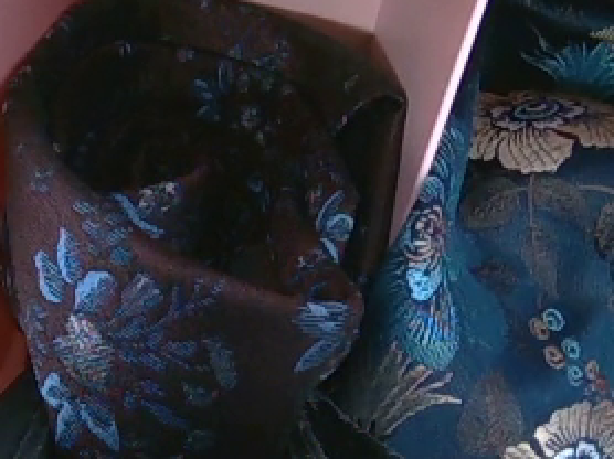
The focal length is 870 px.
Input: What distance is the spot at 36,95 from the camera at? (Unit: cm) Roughly is fine.
Output: 11 centimetres
Input: Estimate the distance between the camera and the spot at 405,208. (Unit: cm) Roughly is fine.
Output: 11 centimetres
Input: How far back from the spot at 16,457 is the spot at 469,144 along the optical axis? (Unit: cm) Roughly is fine.
Output: 3 centimetres
Input: Depth estimate for the spot at 453,199, please. (Unit: cm) Roughly is fine.
Output: 12 centimetres
Input: What's the z-distance of the spot at 45,34 from the camera? (Unit: cm) Roughly is fine.
Output: 12 centimetres
Input: Please tell me the depth of the spot at 588,363 as seen from the camera. (Unit: cm) Roughly is fine.
Output: 12 centimetres
